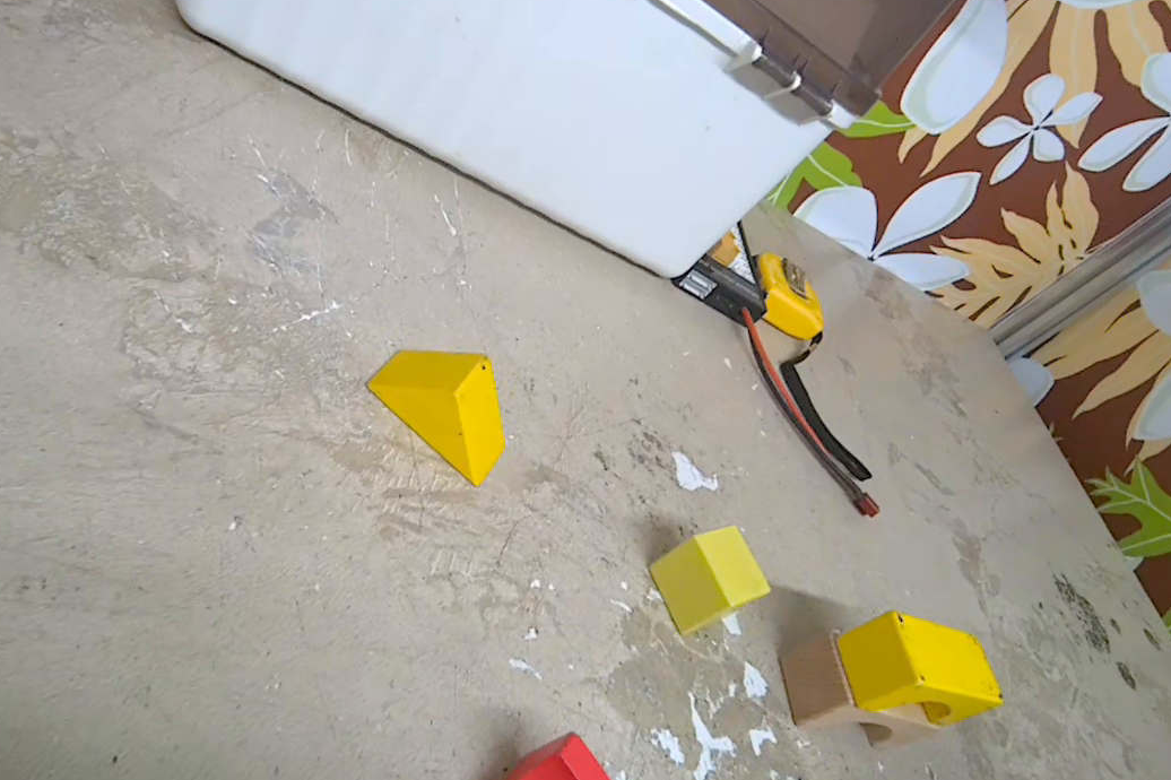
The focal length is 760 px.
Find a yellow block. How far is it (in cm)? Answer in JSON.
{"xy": [434, 386], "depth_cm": 28.8}
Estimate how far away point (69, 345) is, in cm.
23.9
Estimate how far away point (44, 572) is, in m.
0.20
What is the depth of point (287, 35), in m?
0.35
